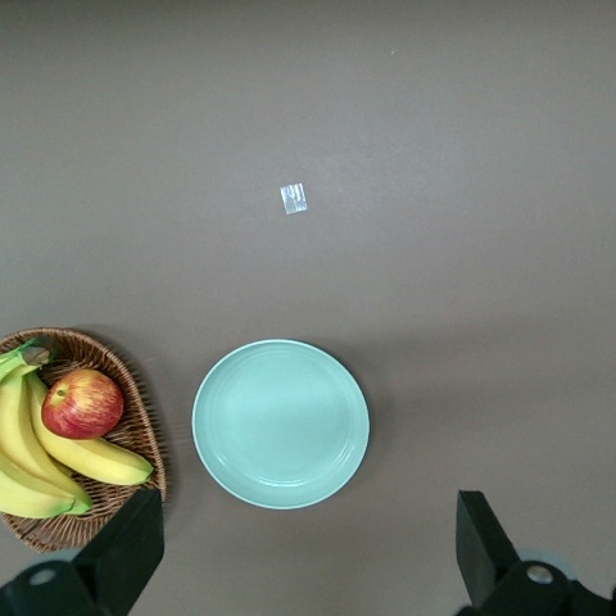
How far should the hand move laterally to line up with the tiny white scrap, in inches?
1.7 left

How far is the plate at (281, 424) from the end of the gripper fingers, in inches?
16.6

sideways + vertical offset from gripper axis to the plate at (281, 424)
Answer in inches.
2.4 left; 4.0 down

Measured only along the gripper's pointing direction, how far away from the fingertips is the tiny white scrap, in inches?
15.6

